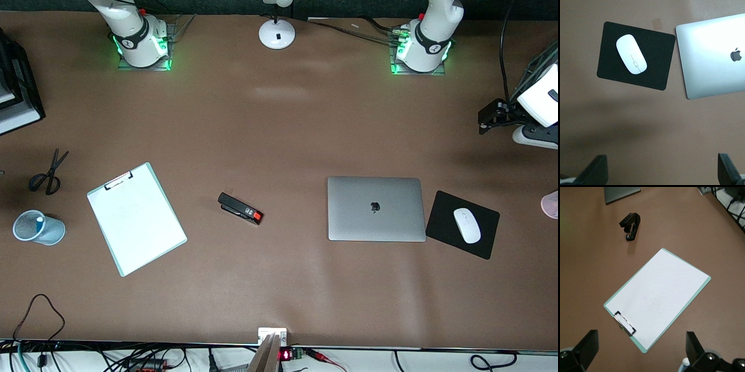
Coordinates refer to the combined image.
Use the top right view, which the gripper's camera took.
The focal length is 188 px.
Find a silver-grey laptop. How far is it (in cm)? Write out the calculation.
Location: (737, 54)
Edge pixels: (730, 16), (742, 90)
Span in pixels = sqrt((742 - 730)^2 + (90 - 16)^2) = 75 px
Real span ≈ 20.8 cm
Distance = focal length * real span / span in pixels = 188 * 20.8 / 75 = 52.1 cm
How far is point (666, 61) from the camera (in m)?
0.536
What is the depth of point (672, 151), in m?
0.580
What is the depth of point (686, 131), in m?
0.568
